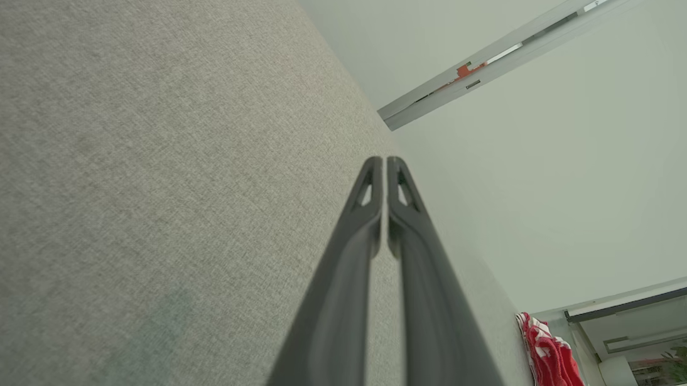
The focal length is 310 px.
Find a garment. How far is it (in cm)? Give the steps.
Location: (548, 351)
Edges: (529, 355), (568, 344)
Span in pixels = √((568 − 529)² + (355 − 344)²) = 41 px
Real span ≈ 6.9 cm
Depth = focal length × real span ÷ span in pixels = 310 × 6.9 ÷ 41 = 52.2 cm
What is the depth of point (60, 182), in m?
0.126
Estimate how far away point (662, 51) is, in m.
0.617
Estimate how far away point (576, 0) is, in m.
0.595
